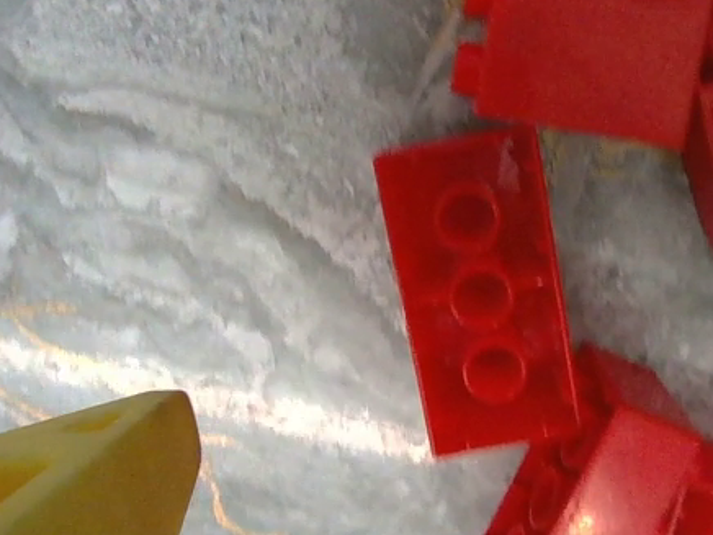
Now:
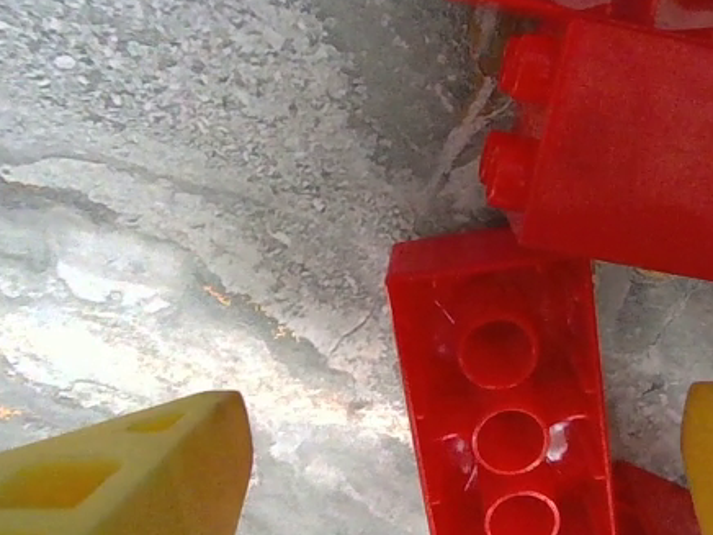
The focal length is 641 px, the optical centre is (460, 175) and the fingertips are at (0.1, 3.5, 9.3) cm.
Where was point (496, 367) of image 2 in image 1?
[467, 235]
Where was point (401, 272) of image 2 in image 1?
[383, 152]
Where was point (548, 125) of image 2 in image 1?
[494, 22]
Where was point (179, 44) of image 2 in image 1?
out of view
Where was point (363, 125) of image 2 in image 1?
[355, 52]
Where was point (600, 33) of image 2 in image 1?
out of view
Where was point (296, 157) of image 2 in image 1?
[301, 81]
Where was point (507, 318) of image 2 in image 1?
[474, 192]
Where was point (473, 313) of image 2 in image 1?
[446, 188]
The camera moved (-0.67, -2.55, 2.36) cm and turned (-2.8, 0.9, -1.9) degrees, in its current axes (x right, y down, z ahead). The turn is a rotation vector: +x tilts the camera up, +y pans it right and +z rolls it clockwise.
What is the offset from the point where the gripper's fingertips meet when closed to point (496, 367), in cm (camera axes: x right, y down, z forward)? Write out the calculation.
In image 1: (467, 235)
Lens distortion: small
Without the rotation = (467, 235) rotated by (2.8, -0.9, 1.9) degrees = (455, 204)
Disparity in y = 204 - 367 = -163 px
Pixels from centre = 204 - 175 = 29 px
Depth = (focal length · move down - pixels from centre · move ahead) / disparity = (641 · (-2.55) - 29 · 2.36) / (-163) = (-1634.55 - 68.44) / (-163) = -1702.99 / (-163) = 10.4 cm
Right of the camera = (x - centre x) · depth / focal length = (496 - 460) · 10.4 / 641 = 0.6 cm
Down from the camera = (y - centre y) · depth / focal length = (367 - 175) · 10.4 / 641 = 3.1 cm
From the fingertips = (right, down, depth) - fingertips = (0.6, 3.1, 10.4) - (0.1, 3.5, 9.3) = (0.5, -0.4, 1.1) cm
Is that point where the fingertips would close? maybe
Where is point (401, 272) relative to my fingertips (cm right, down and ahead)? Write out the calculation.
In image 1: (383, 152)
Lens distortion: small
Without the rotation = (383, 152) rotated by (2.8, -0.9, 1.9) degrees = (374, 118)
Disparity in y = 118 - 272 = -154 px
Pixels from centre = 118 - 175 = -57 px
Depth = (focal length · move down - pixels from centre · move ahead) / disparity = (641 · (-2.55) - (-57) · 2.36) / (-154) = (-1634.55 - (-134.52)) / (-154) = -1500.03 / (-154) = 9.7 cm
Right of the camera = (x - centre x) · depth / focal length = (401 - 460) · 9.7 / 641 = -0.9 cm
Down from the camera = (y - centre y) · depth / focal length = (272 - 175) · 9.7 / 641 = 1.5 cm
From the fingertips = (right, down, depth) - fingertips = (-0.9, 1.5, 9.7) - (0.1, 3.5, 9.3) = (-1.0, -2.0, 0.4) cm
Is that point where the fingertips would close? maybe
